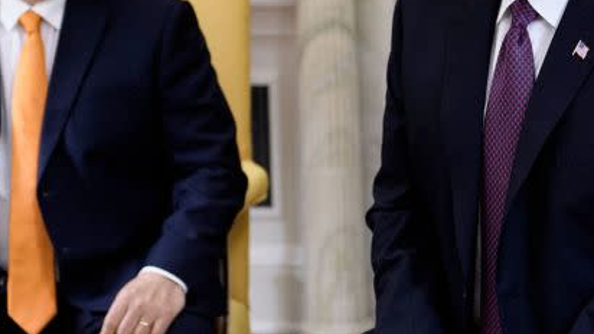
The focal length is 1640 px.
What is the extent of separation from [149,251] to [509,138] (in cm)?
80

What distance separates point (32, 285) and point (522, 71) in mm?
962

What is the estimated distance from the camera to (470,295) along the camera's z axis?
2337 millimetres

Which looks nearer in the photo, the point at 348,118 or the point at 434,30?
the point at 434,30

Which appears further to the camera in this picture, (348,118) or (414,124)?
(348,118)

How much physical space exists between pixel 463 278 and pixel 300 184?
2455mm

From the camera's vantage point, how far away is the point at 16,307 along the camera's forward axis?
2770 mm

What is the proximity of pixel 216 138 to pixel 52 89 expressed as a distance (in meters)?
0.29

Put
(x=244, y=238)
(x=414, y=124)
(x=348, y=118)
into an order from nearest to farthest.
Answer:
(x=414, y=124) → (x=244, y=238) → (x=348, y=118)

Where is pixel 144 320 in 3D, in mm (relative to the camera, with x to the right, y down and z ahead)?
(-242, 244, 2620)

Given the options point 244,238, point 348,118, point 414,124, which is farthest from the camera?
point 348,118

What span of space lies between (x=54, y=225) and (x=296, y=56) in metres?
1.98

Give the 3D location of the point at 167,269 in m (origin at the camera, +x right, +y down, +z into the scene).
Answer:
(-0.21, 0.17, 2.70)

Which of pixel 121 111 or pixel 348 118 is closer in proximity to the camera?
pixel 121 111

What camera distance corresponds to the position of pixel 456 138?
232cm

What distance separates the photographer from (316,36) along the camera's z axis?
14.4ft

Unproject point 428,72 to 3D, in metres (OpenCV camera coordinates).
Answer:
(0.19, -0.14, 2.40)

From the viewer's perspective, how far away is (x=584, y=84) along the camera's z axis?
7.29ft

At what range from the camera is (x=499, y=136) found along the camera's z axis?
2294mm

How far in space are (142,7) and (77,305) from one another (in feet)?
1.75

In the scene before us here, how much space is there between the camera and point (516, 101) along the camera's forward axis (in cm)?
229

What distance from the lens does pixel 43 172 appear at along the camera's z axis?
2790 millimetres

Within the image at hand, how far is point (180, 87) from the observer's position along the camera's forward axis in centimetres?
285
